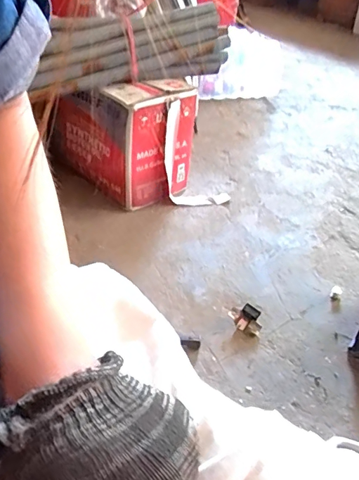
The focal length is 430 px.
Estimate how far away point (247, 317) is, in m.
0.88
